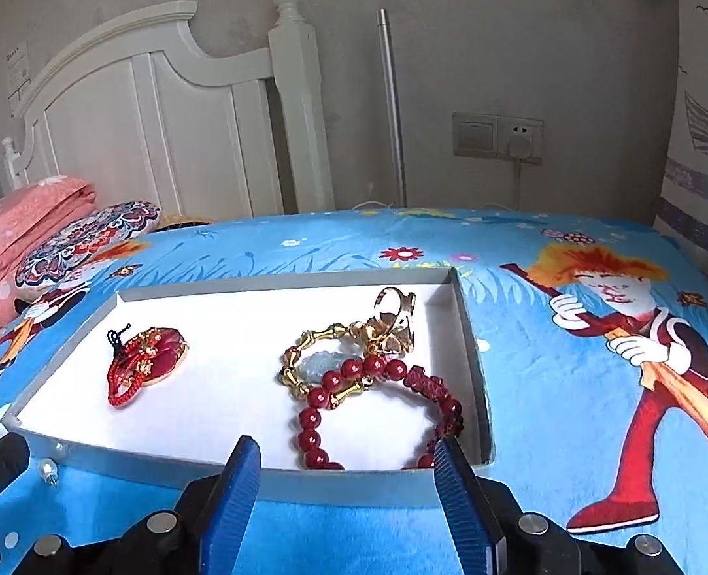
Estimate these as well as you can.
Using depth, how far is pixel (x=286, y=295) from pixel (x=573, y=420)? Reply in plain English.
About 22.0 cm, straight-line.
Find the depth of pixel (x=573, y=420). Reply in plain English.
It's about 19.1 cm away.
For this image, is pixel (x=456, y=123) less than 30 cm away from the camera? Yes or no?
No
Now determine: pixel (x=378, y=372) or pixel (x=286, y=295), which is farther from the camera? Reply in plain English.
Pixel (x=286, y=295) sits farther back.
Which is at less depth: pixel (x=108, y=47) or pixel (x=87, y=425)? Reply in plain English.
That would be pixel (x=87, y=425).
How far off is pixel (x=53, y=562) from whoever took this picture? Reply in plain English.
Around 4.8 cm.
